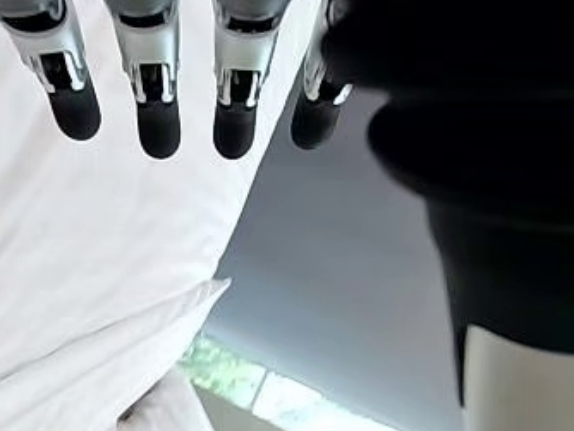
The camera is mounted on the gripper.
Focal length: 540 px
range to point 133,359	78.5 cm
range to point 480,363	7.3 cm
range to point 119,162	48.6 cm
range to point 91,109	15.8 cm
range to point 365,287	155.5 cm
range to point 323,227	156.6 cm
